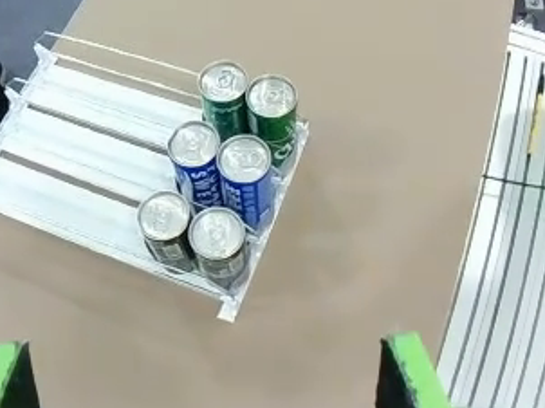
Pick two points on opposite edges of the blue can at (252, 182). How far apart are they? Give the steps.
Physical size ≈ 4.9 cm
Edge pixels: (221, 184), (272, 181)
Apparent size = √((272 − 221)² + (184 − 181)²) = 51 px
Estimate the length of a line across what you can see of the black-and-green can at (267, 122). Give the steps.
Physical size ≈ 4.7 cm
Edge pixels: (248, 122), (295, 122)
Apparent size = 295 − 248 = 47 px
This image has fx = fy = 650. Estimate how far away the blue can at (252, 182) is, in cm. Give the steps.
Depth = focal length × physical size / apparent size = 650 × 4.9 / 51 = 62.5 cm
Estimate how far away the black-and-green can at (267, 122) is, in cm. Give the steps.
Depth = focal length × physical size / apparent size = 650 × 4.7 / 47 = 65.0 cm
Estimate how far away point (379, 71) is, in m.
0.82
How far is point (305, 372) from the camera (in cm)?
65.0
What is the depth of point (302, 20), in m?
0.86
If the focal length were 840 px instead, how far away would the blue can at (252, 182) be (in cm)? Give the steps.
Depth = focal length × physical size / apparent size = 840 × 4.9 / 51 = 80.7 cm
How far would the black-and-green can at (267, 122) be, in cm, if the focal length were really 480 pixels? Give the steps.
Depth = focal length × physical size / apparent size = 480 × 4.7 / 47 = 48.0 cm
